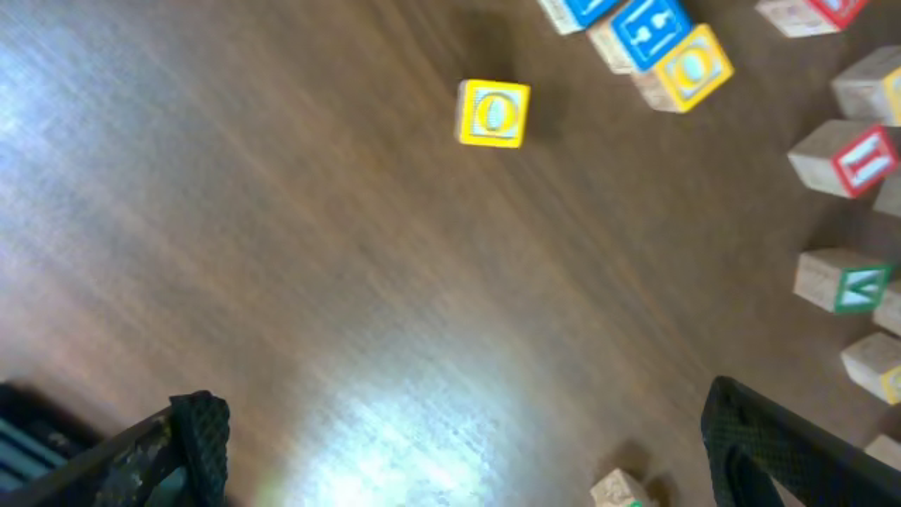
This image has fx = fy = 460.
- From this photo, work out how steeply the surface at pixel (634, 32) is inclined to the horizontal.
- 2 degrees.
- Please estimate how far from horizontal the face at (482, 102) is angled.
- 3 degrees.
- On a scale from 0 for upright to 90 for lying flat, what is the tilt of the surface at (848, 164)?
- 83 degrees.
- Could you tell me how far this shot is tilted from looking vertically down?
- 20 degrees.
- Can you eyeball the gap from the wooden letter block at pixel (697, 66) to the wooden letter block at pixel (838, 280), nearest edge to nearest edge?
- 0.140 metres.
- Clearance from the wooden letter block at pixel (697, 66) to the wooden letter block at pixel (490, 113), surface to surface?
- 0.062 metres.
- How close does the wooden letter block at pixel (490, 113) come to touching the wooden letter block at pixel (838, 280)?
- 0.210 metres.
